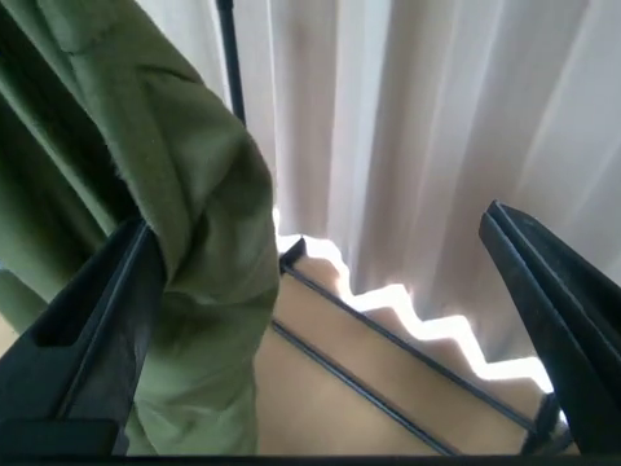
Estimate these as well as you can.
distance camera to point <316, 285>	1.132 metres
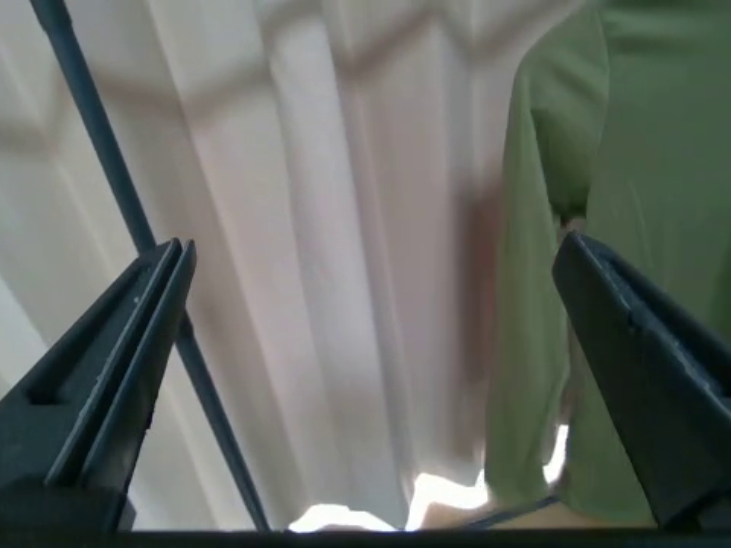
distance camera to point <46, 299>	0.608 metres
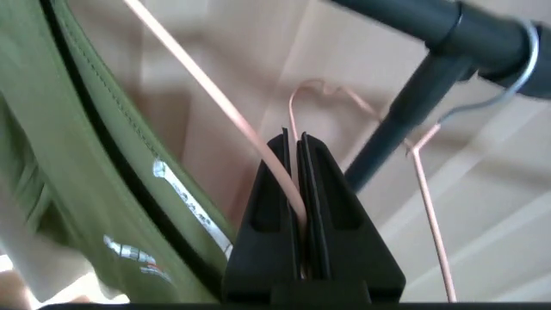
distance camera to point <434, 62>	0.154 metres
